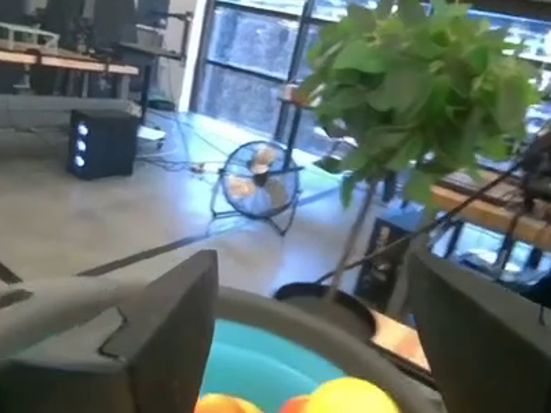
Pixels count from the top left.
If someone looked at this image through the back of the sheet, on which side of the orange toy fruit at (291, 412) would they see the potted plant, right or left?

Left.

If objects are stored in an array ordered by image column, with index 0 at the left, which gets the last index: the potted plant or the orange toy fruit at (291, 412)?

The potted plant.

